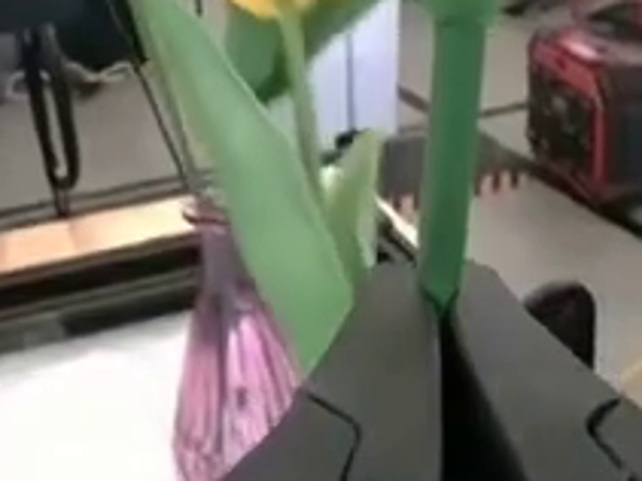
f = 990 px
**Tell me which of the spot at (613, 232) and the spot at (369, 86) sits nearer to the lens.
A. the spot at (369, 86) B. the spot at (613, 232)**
B

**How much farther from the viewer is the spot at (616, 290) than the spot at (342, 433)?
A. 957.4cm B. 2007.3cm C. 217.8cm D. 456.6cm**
C

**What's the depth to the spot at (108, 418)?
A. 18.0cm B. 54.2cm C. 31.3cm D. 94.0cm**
B

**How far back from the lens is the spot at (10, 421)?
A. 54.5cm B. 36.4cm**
A

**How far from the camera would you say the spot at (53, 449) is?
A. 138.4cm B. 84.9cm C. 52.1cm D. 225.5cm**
C

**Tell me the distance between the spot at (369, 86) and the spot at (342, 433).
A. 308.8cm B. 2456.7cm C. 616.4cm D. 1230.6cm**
A

